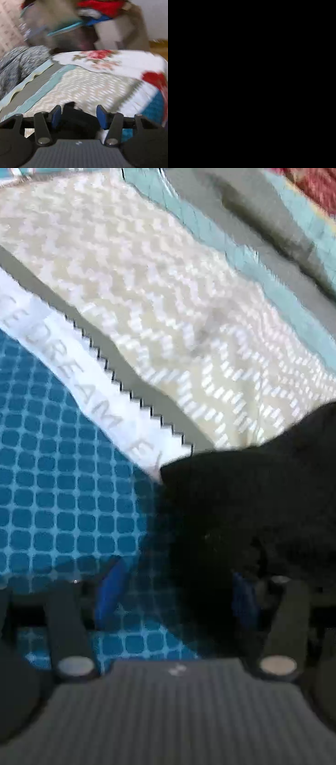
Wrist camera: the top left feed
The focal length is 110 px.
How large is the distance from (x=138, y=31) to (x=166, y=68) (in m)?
0.40

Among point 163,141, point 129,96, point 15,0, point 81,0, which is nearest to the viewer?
point 163,141

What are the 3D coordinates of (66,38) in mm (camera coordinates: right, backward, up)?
(-107, -697, 287)

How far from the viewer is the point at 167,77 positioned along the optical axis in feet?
0.88

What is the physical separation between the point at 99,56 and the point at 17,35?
3.977 ft

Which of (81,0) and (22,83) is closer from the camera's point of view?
(81,0)

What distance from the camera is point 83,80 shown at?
1.179ft

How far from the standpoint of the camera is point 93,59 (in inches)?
18.32

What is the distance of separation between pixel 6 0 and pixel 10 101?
1319 mm

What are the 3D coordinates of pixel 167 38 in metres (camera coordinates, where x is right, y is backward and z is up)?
(1.120, -1.146, 0.584)

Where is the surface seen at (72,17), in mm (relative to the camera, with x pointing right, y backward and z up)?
(-60, -548, 361)

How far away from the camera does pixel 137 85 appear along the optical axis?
24.7 centimetres

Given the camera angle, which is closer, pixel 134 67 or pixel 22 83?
pixel 134 67

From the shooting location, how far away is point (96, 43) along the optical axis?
2.032 feet

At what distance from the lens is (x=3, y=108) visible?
1.675 ft

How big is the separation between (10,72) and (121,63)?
683mm

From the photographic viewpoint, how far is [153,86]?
0.759ft

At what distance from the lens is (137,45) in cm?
57.5

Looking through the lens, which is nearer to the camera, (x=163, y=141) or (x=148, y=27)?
(x=163, y=141)

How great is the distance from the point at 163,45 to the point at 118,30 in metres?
1.20

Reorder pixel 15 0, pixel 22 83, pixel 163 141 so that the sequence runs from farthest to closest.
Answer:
pixel 15 0, pixel 22 83, pixel 163 141

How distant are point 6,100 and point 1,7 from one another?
1214 millimetres

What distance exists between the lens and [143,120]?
0.08 m
